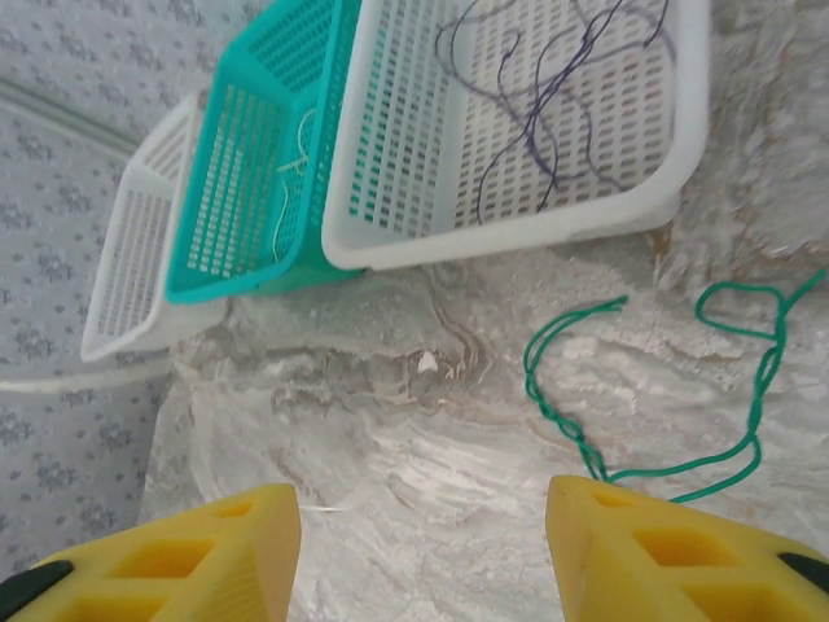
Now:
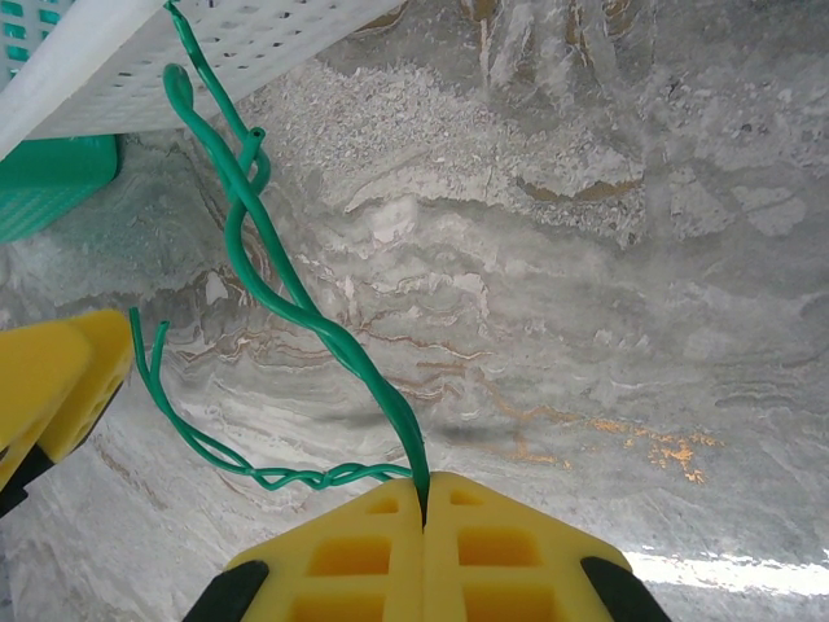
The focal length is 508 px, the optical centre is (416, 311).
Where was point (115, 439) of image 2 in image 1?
[297, 454]
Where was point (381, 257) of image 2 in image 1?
[566, 367]
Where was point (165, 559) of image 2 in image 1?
[318, 552]
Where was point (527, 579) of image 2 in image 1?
on the gripper
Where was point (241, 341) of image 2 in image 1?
[441, 401]
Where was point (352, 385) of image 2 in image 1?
[527, 442]
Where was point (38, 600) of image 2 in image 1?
hidden
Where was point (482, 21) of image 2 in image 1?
[658, 254]
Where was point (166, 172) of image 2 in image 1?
[405, 281]
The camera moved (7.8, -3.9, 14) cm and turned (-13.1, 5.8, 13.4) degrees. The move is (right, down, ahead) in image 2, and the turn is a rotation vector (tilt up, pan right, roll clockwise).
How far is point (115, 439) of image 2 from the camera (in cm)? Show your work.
In image 1: (297, 454)
Lens distortion: small
With the camera's turn undone = (297, 454) rotated by (13.1, -5.8, -13.4) degrees = (271, 366)
Parallax in x = 271 - 115 = 156 px
Pixels from centre = 271 - 416 = -145 px
Depth = (focal length * move right - pixels from centre * move ahead) / parallax = (508 * 7.8 - (-145) * 14) / 156 = (3962.4 - (-2030)) / 156 = 5992.4 / 156 = 38.4 cm
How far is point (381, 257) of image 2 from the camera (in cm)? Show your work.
In image 1: (566, 367)
Lens distortion: small
With the camera's turn undone = (566, 367) rotated by (13.1, -5.8, -13.4) degrees = (508, 221)
Parallax in x = 508 - 381 = 127 px
Pixels from centre = 508 - 416 = 92 px
Depth = (focal length * move right - pixels from centre * move ahead) / parallax = (508 * 7.8 - 92 * 14) / 127 = (3962.4 - 1288) / 127 = 2674.4 / 127 = 21.1 cm
